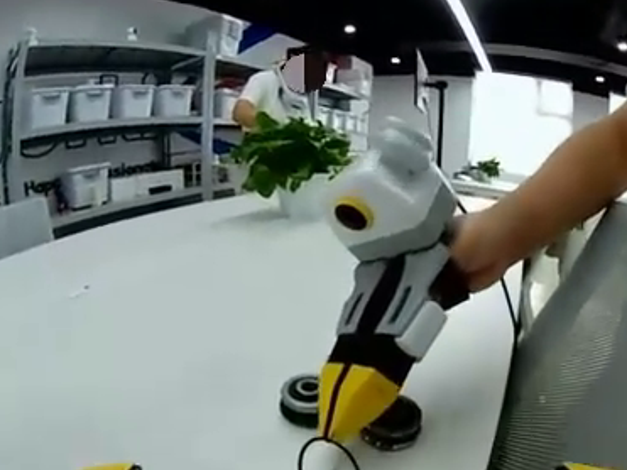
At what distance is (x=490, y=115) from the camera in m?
4.592

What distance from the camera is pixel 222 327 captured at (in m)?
0.383

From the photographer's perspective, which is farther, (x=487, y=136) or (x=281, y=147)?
(x=487, y=136)

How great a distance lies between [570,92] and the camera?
3.916 m

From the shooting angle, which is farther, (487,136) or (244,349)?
(487,136)

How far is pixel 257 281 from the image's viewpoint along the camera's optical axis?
1.709ft

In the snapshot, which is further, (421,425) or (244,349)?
(244,349)

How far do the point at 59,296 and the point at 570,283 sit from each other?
71.7 cm

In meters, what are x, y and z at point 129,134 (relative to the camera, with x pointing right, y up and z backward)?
(-1.415, 0.824, -2.435)

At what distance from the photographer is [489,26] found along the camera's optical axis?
355.9 centimetres

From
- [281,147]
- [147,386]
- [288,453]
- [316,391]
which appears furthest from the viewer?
[281,147]

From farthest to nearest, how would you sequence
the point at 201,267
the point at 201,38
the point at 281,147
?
the point at 201,38 → the point at 281,147 → the point at 201,267

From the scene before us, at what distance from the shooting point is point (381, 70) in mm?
5193

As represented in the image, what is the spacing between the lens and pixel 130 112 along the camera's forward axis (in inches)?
78.03

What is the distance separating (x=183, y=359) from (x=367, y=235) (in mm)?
217

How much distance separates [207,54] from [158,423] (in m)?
2.676

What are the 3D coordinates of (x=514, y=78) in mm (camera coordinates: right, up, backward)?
(2767, 2457, -4326)

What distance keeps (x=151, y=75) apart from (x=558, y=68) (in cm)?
494.7

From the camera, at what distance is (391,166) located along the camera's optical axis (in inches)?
8.57

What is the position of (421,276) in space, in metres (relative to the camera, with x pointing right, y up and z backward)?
(0.065, -0.024, -0.208)

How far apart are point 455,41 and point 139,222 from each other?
15.396 feet

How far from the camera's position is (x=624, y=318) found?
0.172m

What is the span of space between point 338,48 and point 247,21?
5.236ft
